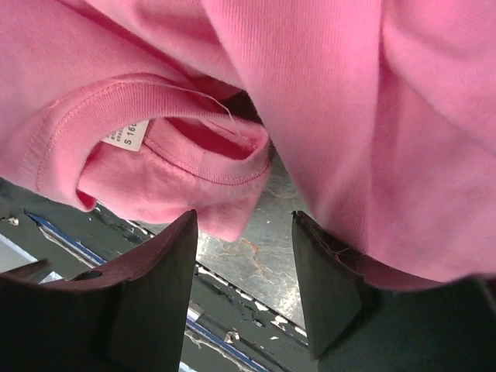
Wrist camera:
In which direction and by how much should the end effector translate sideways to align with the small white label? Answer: left 2 inches
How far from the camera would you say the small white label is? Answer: roughly 5 inches
